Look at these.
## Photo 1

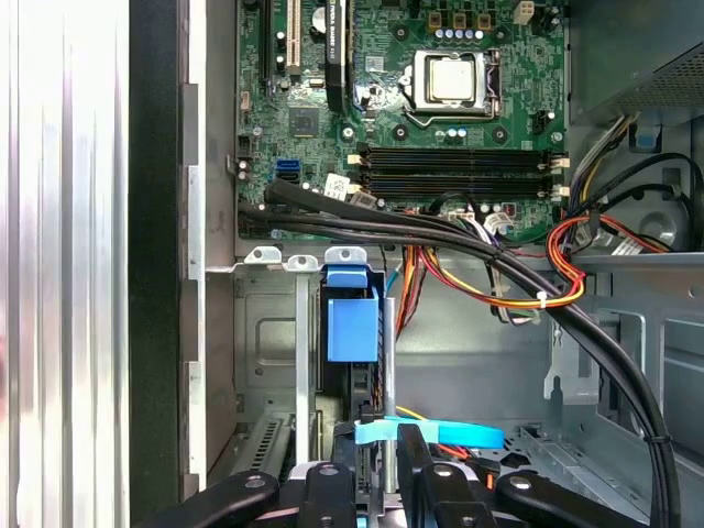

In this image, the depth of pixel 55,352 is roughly 33 cm.
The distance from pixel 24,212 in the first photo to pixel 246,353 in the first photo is 20 cm.
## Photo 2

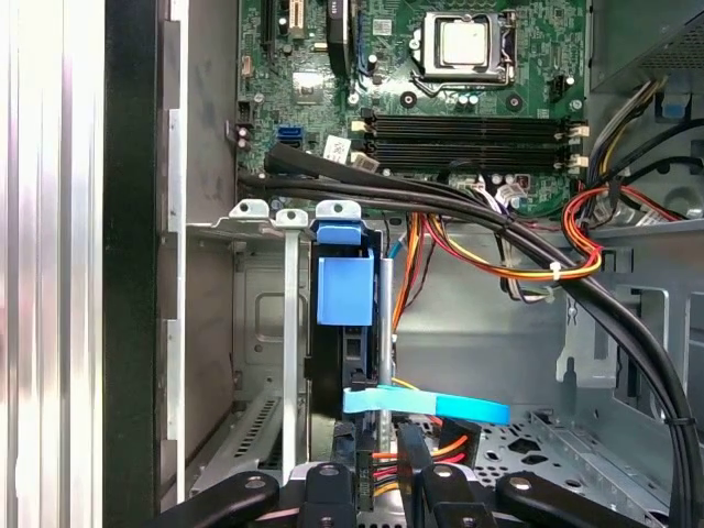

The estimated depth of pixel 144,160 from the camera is 15 cm.
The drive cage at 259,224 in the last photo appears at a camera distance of 18 cm.
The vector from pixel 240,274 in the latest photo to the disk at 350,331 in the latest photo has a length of 17 cm.
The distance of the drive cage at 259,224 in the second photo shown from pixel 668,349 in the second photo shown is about 21 cm.
